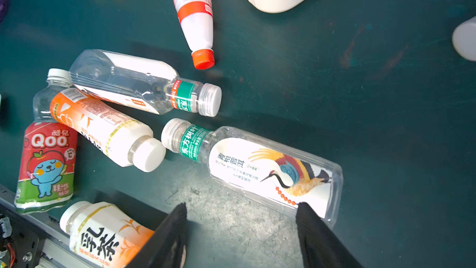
Query: Compute the distance along the gripper's forward axis from the finger tips to the crane-label bottle at (x=260, y=163). Use inches.
Result: 2.9 inches
Query: Is the crane-label bottle at (x=260, y=163) left or right of the robot hand?
Result: right
